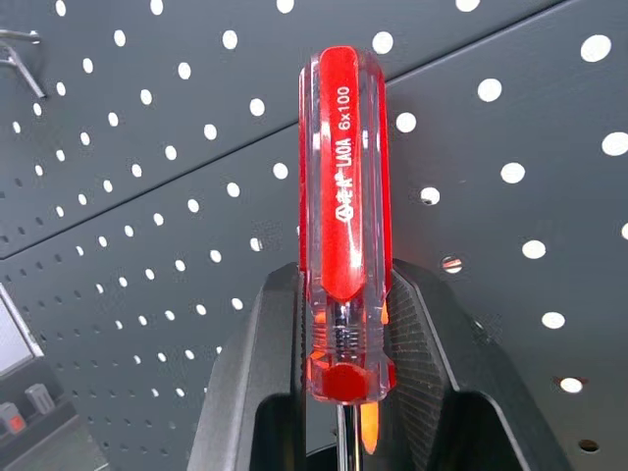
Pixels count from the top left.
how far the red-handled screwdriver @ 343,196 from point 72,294 approx. 0.240 m
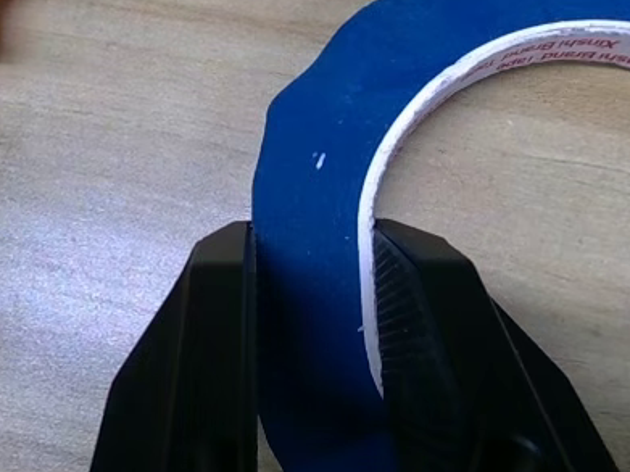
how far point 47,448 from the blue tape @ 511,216 approx. 0.088 m
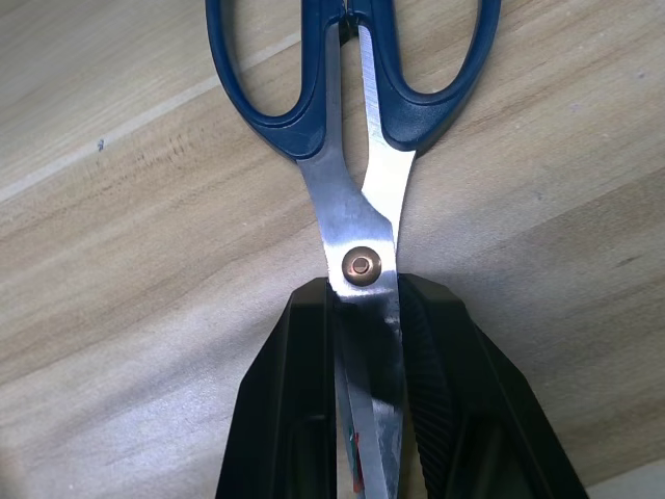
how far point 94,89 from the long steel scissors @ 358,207 approx. 0.098 m
